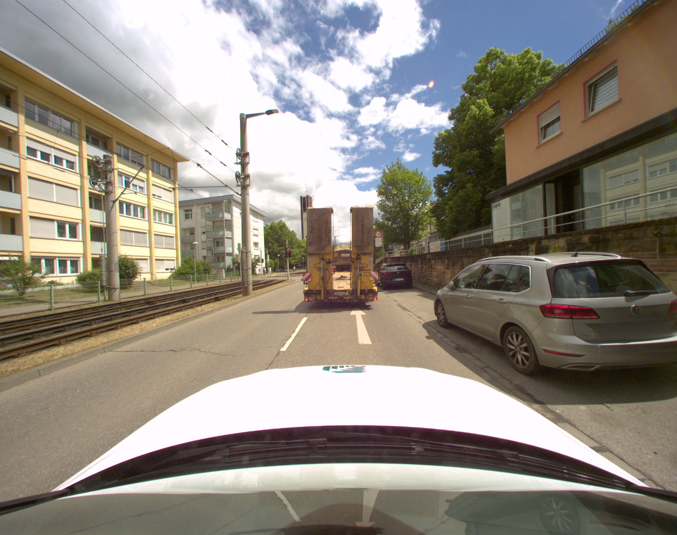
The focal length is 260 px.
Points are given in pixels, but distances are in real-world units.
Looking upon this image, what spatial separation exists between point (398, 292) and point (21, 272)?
1941 centimetres

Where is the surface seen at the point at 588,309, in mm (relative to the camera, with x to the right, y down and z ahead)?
(2845, 475, 3005)

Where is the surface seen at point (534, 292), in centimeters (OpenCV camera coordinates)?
(250, 31, 336)

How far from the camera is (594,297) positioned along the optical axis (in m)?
2.97

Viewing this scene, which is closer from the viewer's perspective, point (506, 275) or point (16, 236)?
point (506, 275)

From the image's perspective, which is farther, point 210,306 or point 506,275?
point 210,306

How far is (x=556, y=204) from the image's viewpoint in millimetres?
10238

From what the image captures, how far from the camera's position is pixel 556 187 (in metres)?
10.2

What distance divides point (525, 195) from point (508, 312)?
33.7 ft

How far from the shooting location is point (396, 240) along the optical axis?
85.0ft

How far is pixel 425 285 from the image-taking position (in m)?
15.3

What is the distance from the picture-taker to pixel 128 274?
63.0 ft

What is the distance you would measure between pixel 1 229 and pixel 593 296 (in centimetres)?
2833

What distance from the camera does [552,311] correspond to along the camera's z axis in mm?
3183

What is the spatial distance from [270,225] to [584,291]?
6660 centimetres

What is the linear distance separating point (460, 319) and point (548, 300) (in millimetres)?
2182

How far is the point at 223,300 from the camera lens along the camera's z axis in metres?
13.8

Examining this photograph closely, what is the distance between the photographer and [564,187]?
10.0m

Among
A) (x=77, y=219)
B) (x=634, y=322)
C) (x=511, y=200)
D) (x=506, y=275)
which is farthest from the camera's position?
(x=77, y=219)

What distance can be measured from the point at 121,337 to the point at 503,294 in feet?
24.6

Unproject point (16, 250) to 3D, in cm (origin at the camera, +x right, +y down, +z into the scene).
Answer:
(-2033, -103, 1685)

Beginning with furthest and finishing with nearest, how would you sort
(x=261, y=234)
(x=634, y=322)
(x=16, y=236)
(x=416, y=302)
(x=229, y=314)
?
(x=261, y=234), (x=16, y=236), (x=416, y=302), (x=229, y=314), (x=634, y=322)
